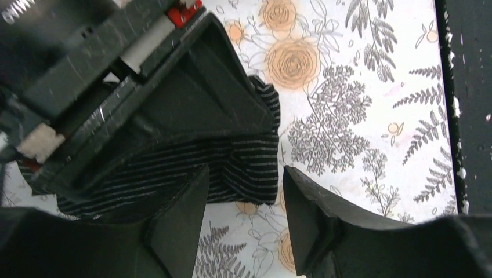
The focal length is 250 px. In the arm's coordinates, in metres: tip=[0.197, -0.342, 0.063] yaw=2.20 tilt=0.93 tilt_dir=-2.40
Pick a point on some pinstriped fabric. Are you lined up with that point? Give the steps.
Pinstriped fabric: at (239, 157)
Going straight down, the gripper lands at: (250, 169)
Gap right in the image ≈ -0.009 m
Gap up in the image ≈ 0.009 m
Image right, in the arm's axes = (cos(yaw), sin(yaw)) = (cos(2.20), sin(2.20)) = (-0.589, 0.808)
Image up, in the arm's axes = (-sin(yaw), cos(yaw)) = (-0.808, -0.589)
Move = gap right · image right + gap up · image up = -0.009 · (-0.589, 0.808) + 0.009 · (-0.808, -0.589) = (-0.002, -0.013) m
Target = tip + move = (0.197, -0.342) + (-0.002, -0.013) = (0.195, -0.355) m
Length of the move = √((-0.002)² + (-0.013)²) = 0.013 m
Lined up (within 0.02 m)? 0.013 < 0.02, so yes
